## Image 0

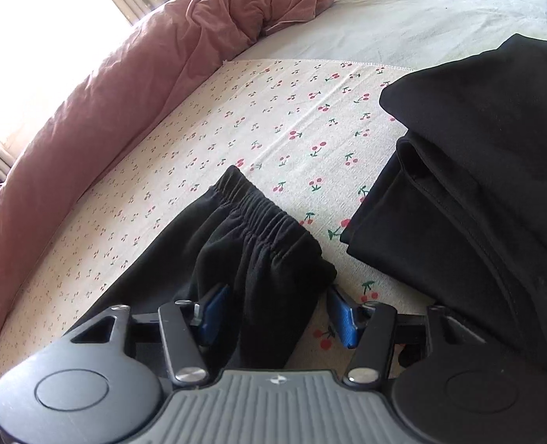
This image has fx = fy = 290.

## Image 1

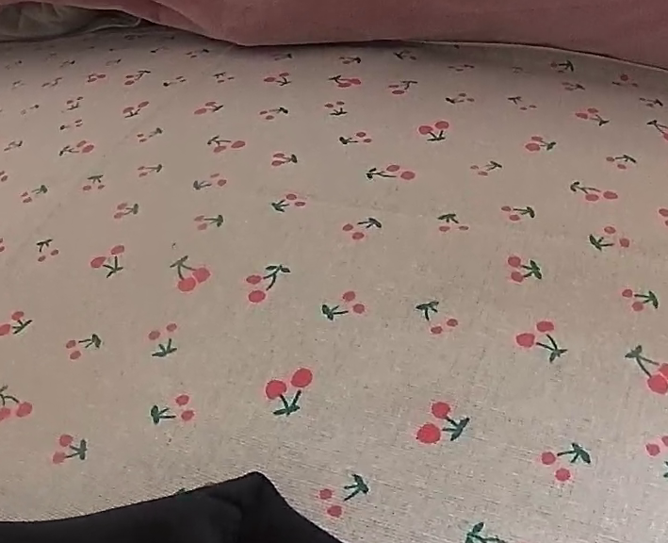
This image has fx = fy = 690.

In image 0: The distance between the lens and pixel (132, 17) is 62.8 inches.
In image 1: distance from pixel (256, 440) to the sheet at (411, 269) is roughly 3.1 inches
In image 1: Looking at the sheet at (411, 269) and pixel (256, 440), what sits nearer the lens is pixel (256, 440).
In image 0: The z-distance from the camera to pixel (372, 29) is 13.5 inches.
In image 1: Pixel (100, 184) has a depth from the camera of 11.7 inches.
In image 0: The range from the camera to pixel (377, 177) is 7.2 inches.
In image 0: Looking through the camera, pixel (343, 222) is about 6.9 inches away.
